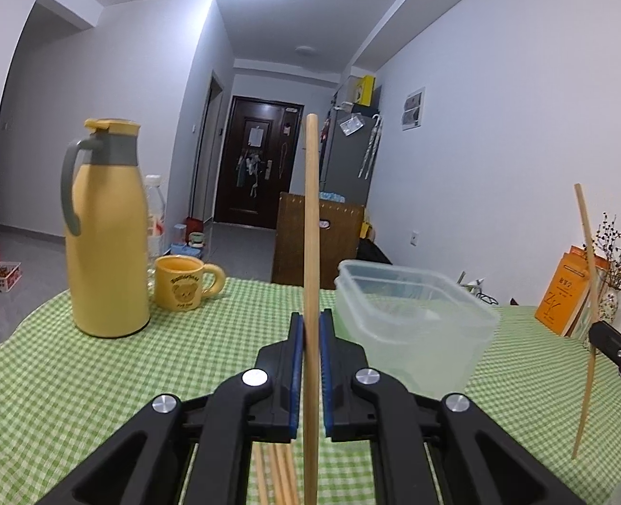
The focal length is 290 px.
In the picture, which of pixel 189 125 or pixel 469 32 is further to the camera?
pixel 189 125

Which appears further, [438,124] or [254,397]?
[438,124]

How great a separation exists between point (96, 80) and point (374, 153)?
121.71 inches

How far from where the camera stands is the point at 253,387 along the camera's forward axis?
0.075 meters

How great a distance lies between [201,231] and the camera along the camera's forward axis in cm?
310.7

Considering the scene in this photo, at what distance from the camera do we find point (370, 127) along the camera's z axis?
9.674ft

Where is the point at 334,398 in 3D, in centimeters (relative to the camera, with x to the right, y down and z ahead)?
(0.7, 4.1, 7.5)

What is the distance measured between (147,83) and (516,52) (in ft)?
9.386

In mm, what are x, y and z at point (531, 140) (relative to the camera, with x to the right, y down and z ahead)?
(975, -489, 952)

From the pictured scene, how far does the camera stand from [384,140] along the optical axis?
2.808 meters

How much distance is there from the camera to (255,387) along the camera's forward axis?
0.247 ft

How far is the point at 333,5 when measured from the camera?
2.076 meters

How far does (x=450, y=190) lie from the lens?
5.310 feet

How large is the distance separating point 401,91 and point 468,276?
1975 mm

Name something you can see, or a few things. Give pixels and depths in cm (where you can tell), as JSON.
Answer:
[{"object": "yellow mug", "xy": [186, 284], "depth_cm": 48.5}, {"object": "clear plastic container", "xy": [413, 331]}, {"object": "wooden chopstick", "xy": [311, 221], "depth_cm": 14.2}, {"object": "yellow thermos jug", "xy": [105, 231], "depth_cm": 32.2}, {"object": "counter", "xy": [50, 384]}, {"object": "clear plastic bottle", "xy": [155, 212]}]

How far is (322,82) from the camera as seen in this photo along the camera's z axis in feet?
13.675

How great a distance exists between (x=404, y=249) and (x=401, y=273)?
1900 mm
